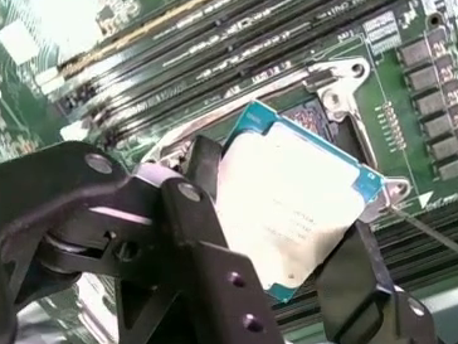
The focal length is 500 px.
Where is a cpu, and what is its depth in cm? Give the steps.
Pixel: (293, 211)
Edge pixels: (237, 122), (340, 240)
Size in the image = sqrt((340 - 237)^2 + (240 - 122)^2) = 157 px
Physical size: about 4.6 cm
Depth = focal length * physical size / size in the image = 500 * 4.6 / 157 = 14.6 cm
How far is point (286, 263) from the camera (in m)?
0.154
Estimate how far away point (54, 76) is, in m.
0.182
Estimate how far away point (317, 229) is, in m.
0.147
